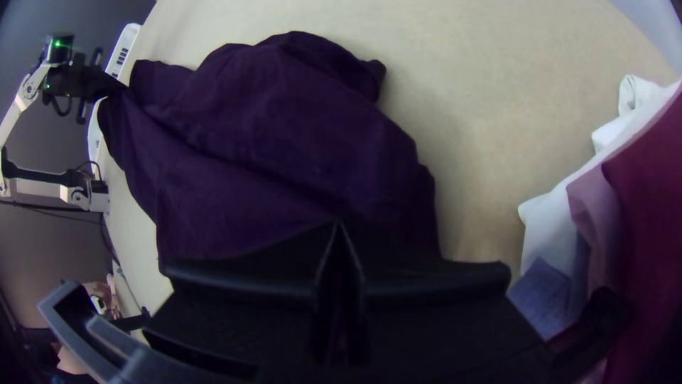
Query: If you measured straight from the spot at pixel 517,206 to the spot at pixel 477,53 with a ruler, what would you get, in centimetres? Round it. Digits only.
Result: 11
Query: What's the distance to the spot at pixel 517,206 from the camera position, in centimetres? Round it. Digits only.
Result: 12
Query: The spot at pixel 481,166 — depth, in centimetres? Round it. Digits only.
Result: 14
Query: Distance of the spot at pixel 470,253 from the lens, in centimetres? Round it. Digits only.
Result: 13
Query: Straight-line distance, the spot at pixel 470,253 to the spot at pixel 459,199, in centimetres? Round it. Digits only.
Result: 4
